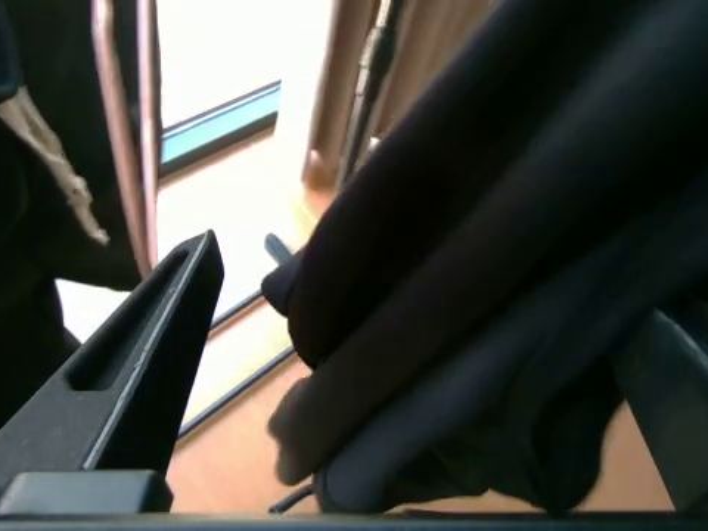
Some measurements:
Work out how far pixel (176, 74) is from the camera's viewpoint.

It's roughly 122 cm from the lens.

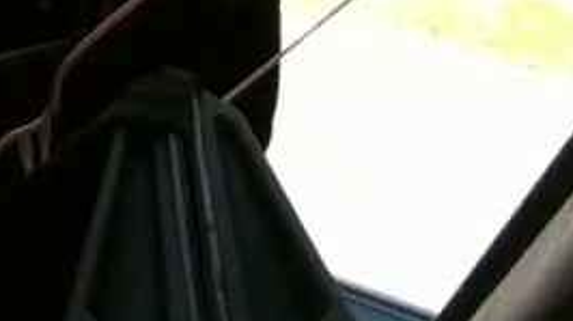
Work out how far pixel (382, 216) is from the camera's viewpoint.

It's roughly 142 cm from the lens.

